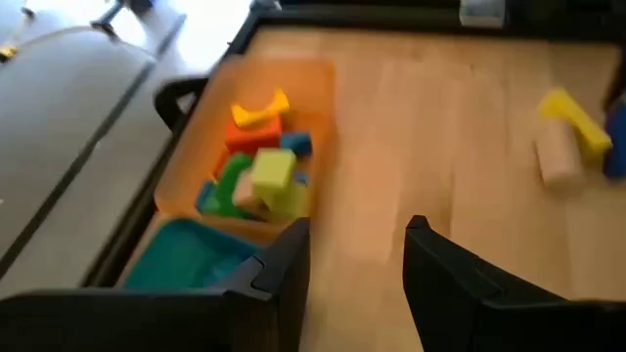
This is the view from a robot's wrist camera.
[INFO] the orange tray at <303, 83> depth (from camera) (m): 0.348
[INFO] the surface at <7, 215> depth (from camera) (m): 1.429
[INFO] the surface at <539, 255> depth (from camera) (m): 0.256
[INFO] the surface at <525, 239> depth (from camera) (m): 0.264
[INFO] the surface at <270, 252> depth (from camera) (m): 0.077
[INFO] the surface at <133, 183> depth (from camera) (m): 1.430
